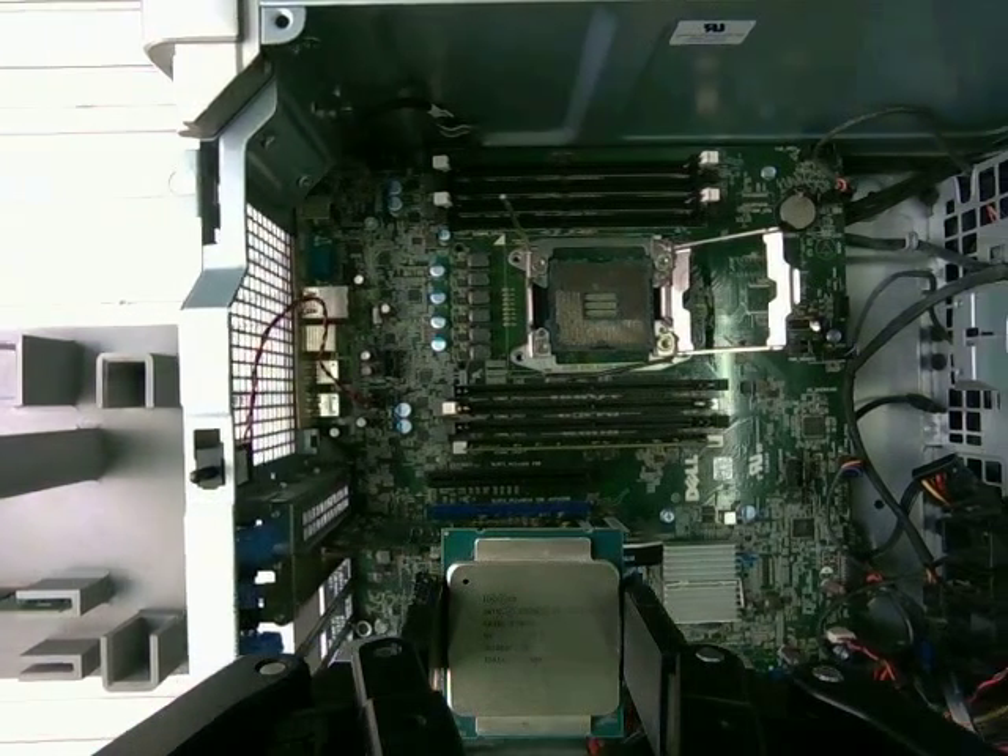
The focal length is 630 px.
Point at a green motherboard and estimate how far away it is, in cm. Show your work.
Pixel: (552, 363)
Edge pixels: (317, 414), (838, 405)
Span in the image = √((838 − 317)² + (414 − 405)²) = 521 px
Physical span ≈ 29.6 cm
Distance = focal length × physical span ÷ span in the image = 630 × 29.6 ÷ 521 = 35.8 cm
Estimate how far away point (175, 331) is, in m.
0.367
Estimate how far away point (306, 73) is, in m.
0.249
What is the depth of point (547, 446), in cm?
35.4
